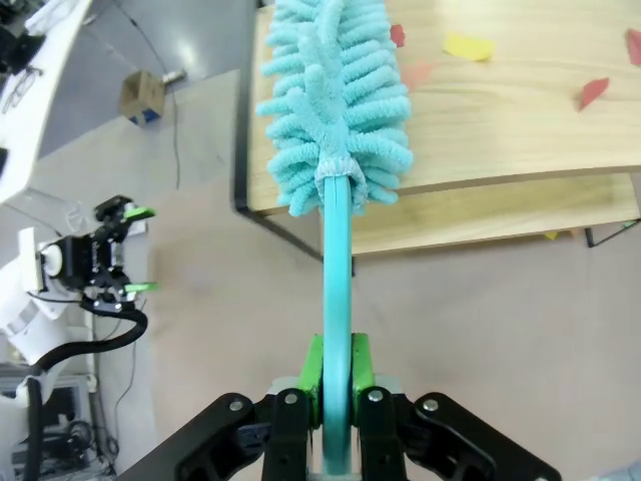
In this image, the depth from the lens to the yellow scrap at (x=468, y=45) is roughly 0.221 meters.
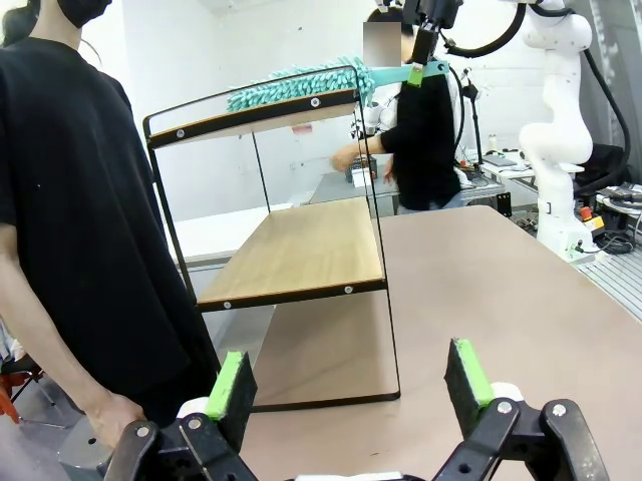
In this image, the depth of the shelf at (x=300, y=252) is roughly 0.465 meters.
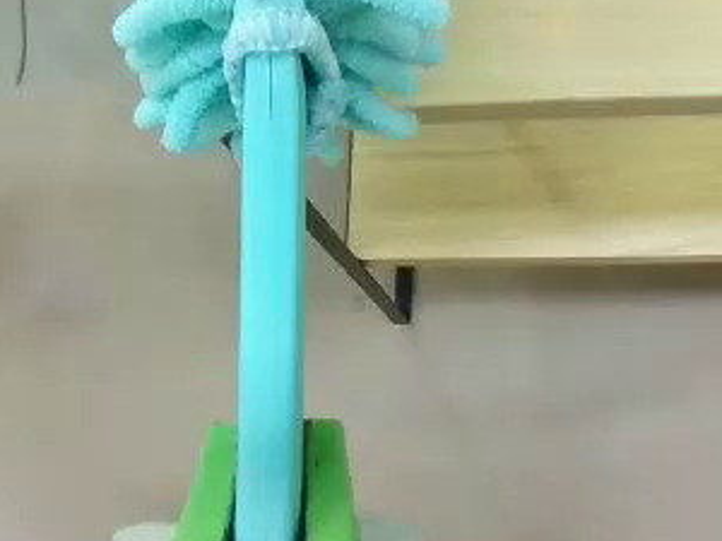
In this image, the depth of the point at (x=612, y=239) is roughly 0.413 meters.
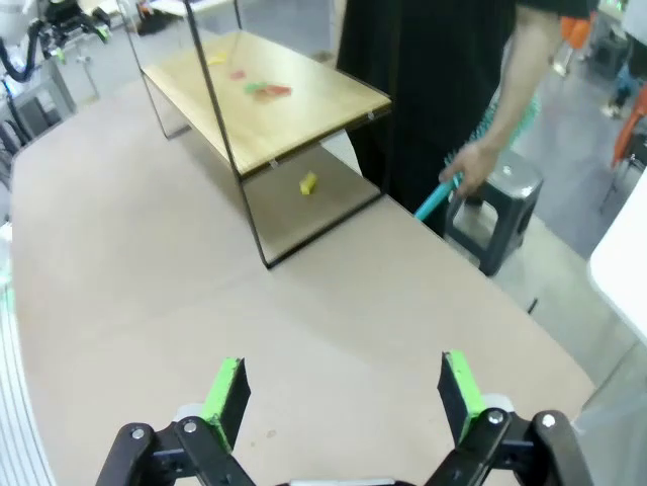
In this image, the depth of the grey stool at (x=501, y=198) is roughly 1.148 meters.
